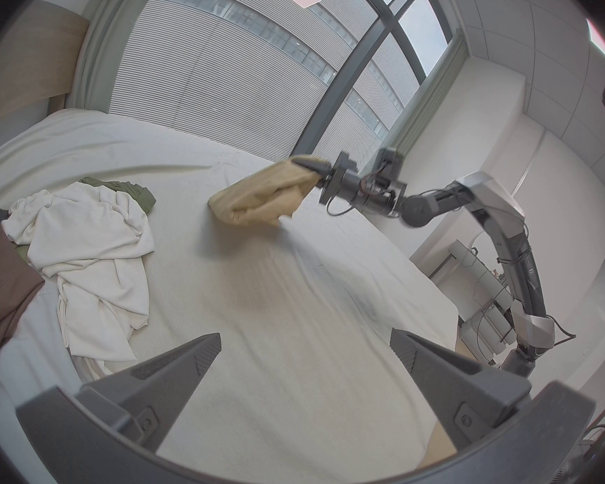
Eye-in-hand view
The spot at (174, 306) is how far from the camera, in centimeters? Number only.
19.3
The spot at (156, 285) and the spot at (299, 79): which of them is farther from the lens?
spot at (299, 79)
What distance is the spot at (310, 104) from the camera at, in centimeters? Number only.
117.6
